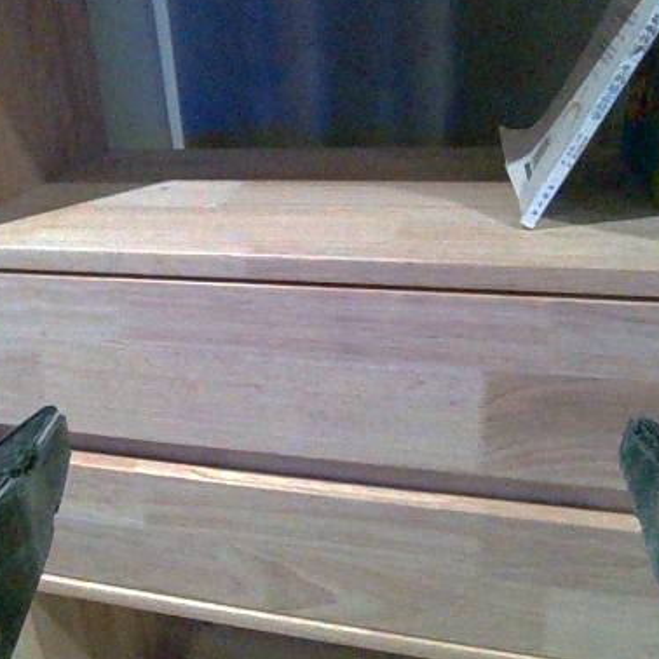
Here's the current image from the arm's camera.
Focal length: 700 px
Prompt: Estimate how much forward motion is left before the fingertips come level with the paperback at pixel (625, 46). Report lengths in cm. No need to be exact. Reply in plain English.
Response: Looking down the gripper's axis, the fingertips are behind the paperback at pixel (625, 46) by 34cm.

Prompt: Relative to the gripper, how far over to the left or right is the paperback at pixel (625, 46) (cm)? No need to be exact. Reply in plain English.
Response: The left/right displacement of the paperback at pixel (625, 46) relative to the tool tip is 19cm to the right.

